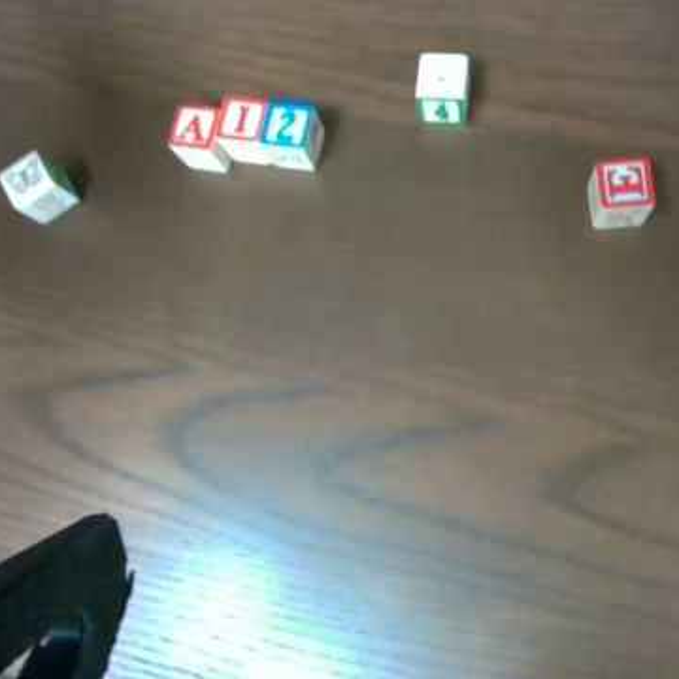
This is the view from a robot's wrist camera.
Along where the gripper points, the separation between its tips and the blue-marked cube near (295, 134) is 0.320 meters.
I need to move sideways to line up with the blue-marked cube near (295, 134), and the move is 0.072 meters left.
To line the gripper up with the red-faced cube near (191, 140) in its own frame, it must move 0.024 meters up.
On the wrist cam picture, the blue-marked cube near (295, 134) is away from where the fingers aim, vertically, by 0.028 meters up.
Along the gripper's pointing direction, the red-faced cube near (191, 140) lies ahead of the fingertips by 0.327 meters.
